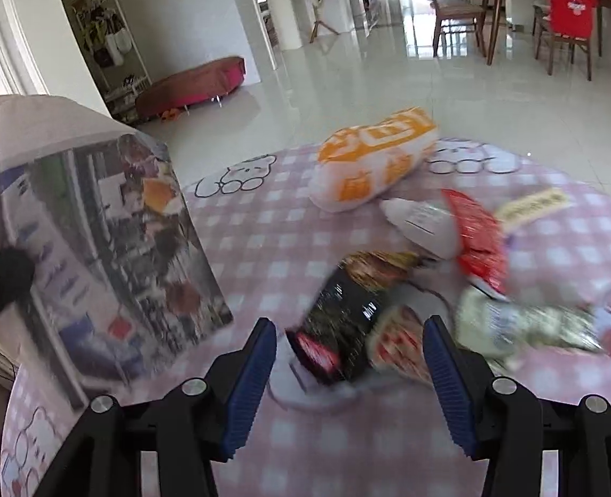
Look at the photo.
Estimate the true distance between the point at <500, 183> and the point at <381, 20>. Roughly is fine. 182 inches
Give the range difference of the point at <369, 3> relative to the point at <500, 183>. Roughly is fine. 143 inches
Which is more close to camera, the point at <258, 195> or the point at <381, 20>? the point at <258, 195>
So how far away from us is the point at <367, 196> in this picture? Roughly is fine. 8 inches
